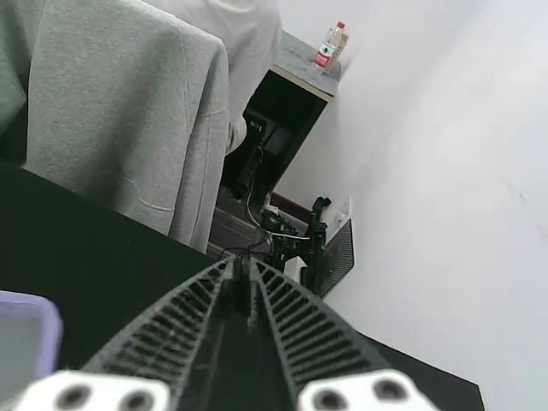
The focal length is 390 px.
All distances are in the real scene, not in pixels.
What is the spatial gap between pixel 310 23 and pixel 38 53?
121.2 cm

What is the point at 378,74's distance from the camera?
5.084 feet

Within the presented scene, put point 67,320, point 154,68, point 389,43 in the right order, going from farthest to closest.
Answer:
point 389,43 → point 154,68 → point 67,320

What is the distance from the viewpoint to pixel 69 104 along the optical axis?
0.628m

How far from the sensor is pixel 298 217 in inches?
77.12

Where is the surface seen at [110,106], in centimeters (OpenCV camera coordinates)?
(-25.9, -15.4, 63.8)

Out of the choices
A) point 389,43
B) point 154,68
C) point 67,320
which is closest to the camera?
point 67,320

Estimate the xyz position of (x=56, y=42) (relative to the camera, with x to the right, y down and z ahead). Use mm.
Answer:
(-317, -237, 583)

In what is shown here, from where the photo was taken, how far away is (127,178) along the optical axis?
2.333ft

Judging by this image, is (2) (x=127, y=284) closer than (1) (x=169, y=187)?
Yes

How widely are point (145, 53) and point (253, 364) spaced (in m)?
0.476

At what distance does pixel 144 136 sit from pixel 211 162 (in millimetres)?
127

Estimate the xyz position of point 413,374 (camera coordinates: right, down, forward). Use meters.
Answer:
(0.225, 0.272, 0.610)

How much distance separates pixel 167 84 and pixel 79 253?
29.7 centimetres

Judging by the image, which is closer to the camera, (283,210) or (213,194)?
(213,194)

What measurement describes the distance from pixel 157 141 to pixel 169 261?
23.0 centimetres

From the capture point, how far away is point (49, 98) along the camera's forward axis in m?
0.622

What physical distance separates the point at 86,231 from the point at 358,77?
1331mm

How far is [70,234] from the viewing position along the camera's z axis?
1.670 feet

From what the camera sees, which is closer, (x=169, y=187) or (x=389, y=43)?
(x=169, y=187)

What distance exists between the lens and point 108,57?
59.8 cm

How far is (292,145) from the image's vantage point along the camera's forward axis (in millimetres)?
1700

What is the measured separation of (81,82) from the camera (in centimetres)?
61.3
